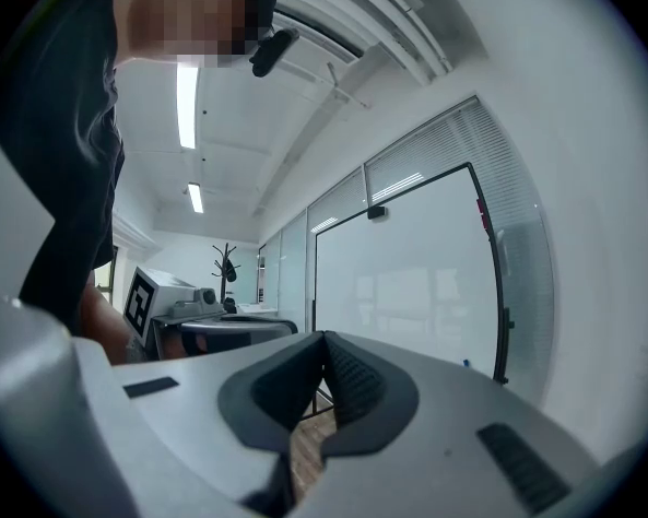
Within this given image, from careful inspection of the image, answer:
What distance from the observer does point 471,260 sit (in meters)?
0.510

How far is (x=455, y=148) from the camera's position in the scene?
30.75 inches

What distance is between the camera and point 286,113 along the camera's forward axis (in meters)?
1.860

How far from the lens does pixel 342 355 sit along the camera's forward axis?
8.9 cm

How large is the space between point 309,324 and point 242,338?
2115 mm

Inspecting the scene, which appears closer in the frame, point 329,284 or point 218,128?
point 329,284

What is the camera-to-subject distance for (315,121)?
2.049 m

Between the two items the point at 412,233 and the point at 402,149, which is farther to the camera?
the point at 402,149

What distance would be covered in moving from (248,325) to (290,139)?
9.230 ft

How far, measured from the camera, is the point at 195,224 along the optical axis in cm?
373.2

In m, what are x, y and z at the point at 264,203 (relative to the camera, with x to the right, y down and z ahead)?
(-1.616, -1.501, 4.216)

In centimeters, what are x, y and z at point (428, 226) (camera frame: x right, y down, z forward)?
(47.6, -14.2, 66.8)

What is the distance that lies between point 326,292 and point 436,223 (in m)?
0.911

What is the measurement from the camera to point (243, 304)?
12.469ft

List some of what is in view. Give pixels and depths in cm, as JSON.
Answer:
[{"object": "coat rack", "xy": [224, 263], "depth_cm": 182.2}]

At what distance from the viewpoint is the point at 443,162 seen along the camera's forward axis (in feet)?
2.838

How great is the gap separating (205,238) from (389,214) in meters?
4.666

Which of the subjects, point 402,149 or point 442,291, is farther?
point 402,149
